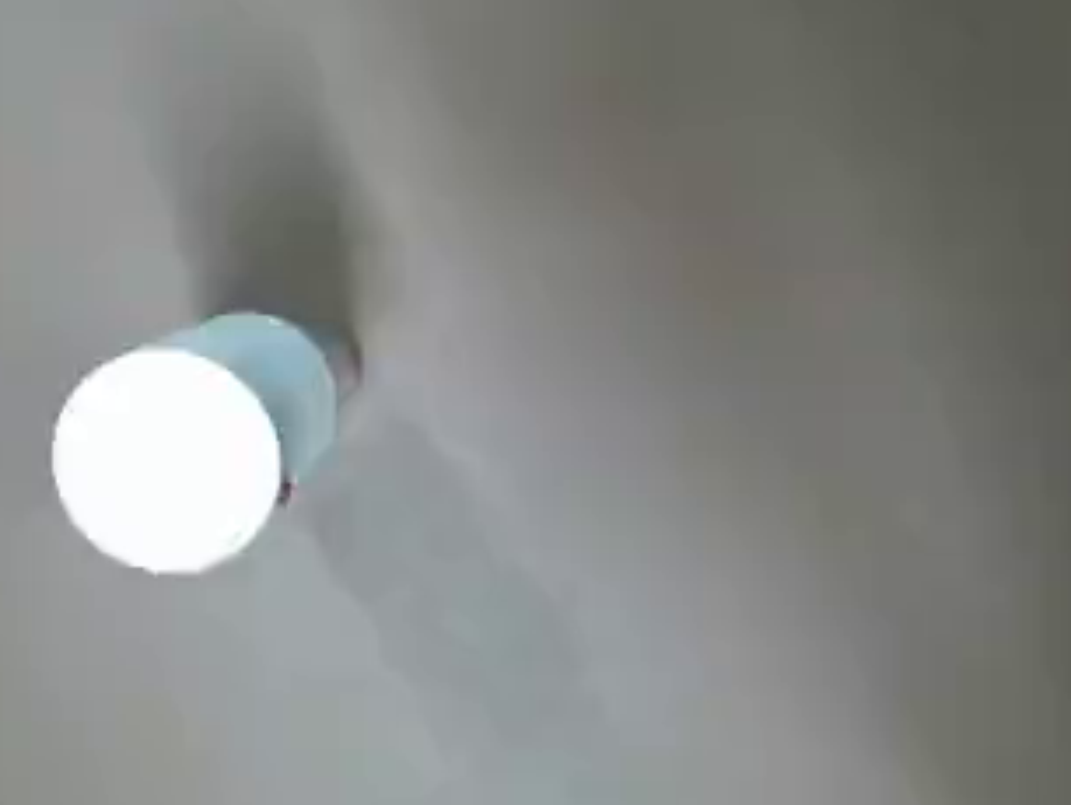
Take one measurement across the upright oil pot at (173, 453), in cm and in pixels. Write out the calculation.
Physical size ≈ 5.7 cm
Opposite edges: (154, 346), (251, 540)
Apparent size = sqrt((251 - 154)^2 + (540 - 346)^2) = 217 px
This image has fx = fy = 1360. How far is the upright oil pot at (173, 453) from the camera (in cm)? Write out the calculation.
Depth = focal length * physical size / apparent size = 1360 * 5.7 / 217 = 35.7 cm
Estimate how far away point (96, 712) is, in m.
0.545
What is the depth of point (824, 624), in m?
0.555
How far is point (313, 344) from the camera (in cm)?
47.6
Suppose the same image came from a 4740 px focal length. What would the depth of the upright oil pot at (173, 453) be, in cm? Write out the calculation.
Depth = focal length * physical size / apparent size = 4740 * 5.7 / 217 = 124.5 cm
